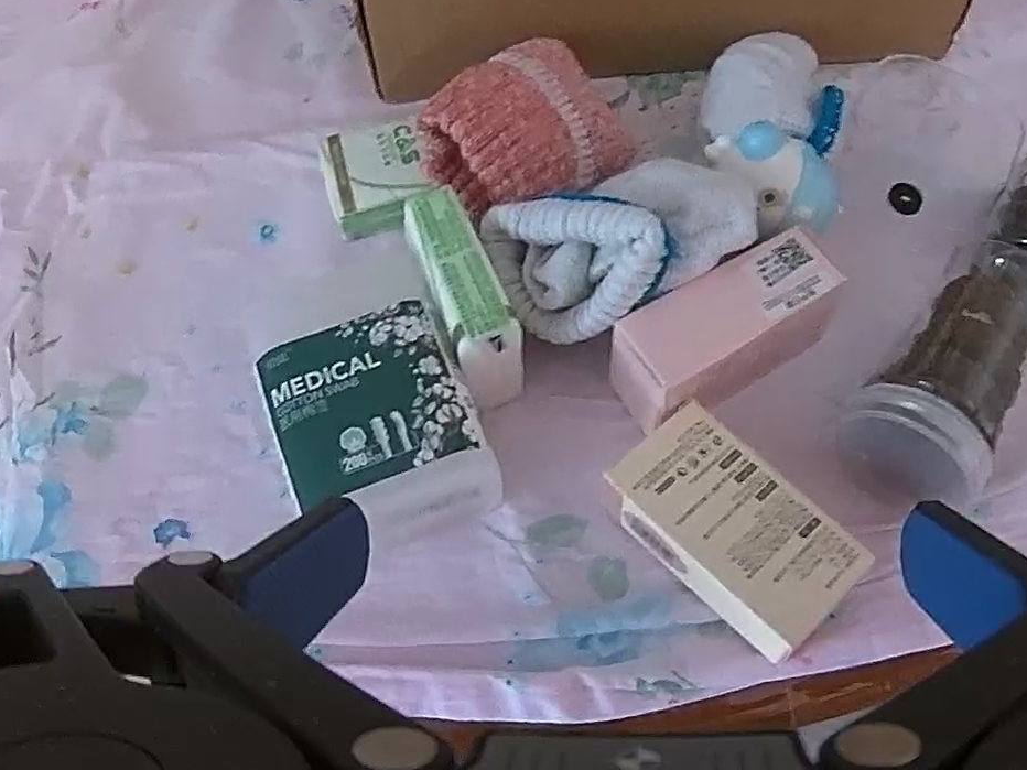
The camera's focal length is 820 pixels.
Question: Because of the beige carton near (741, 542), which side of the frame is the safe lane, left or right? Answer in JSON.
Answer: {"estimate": "left"}

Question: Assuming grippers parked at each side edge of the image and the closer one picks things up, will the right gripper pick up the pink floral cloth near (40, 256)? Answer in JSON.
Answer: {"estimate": "no"}

